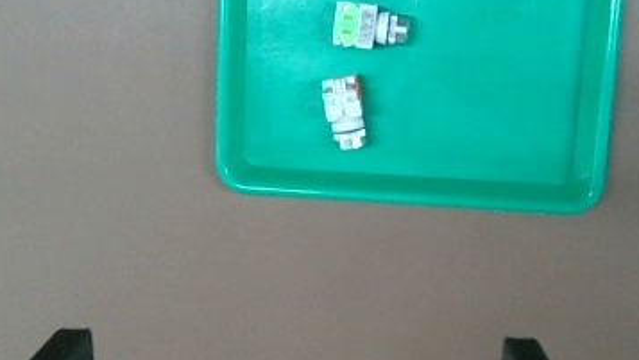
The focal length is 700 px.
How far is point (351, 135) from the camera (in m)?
0.59
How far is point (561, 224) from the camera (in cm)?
62.5
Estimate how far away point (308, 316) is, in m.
0.66
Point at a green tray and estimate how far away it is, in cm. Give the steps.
Position in the image: (516, 90)
Opposite edges: (217, 51), (616, 64)
Size in pixels = sqrt((616 - 217)^2 + (64 - 51)^2) = 399 px
Physical size ≈ 33.9 cm
Distance from the camera = focal length * physical size / size in pixels = 700 * 33.9 / 399 = 59.5 cm
